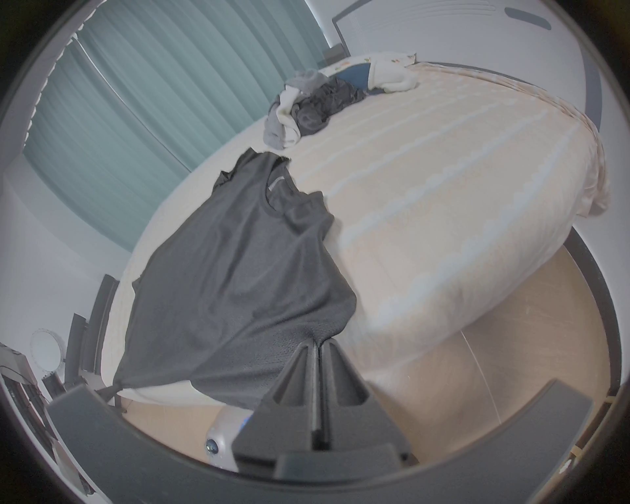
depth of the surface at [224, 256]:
0.233 m
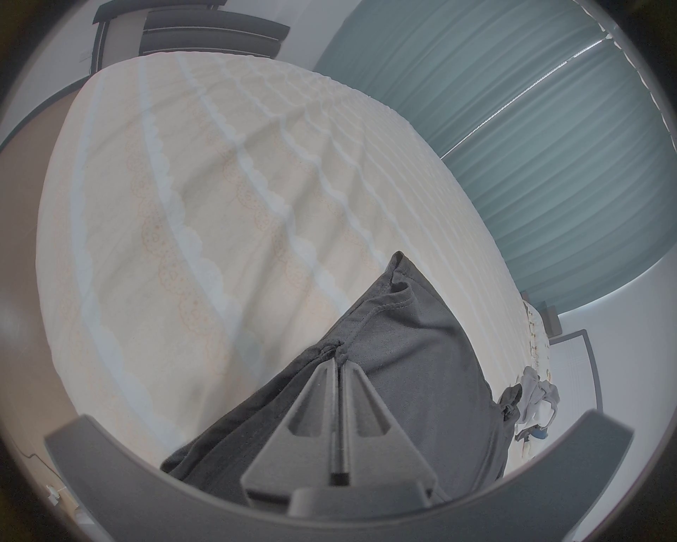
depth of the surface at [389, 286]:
0.177 m
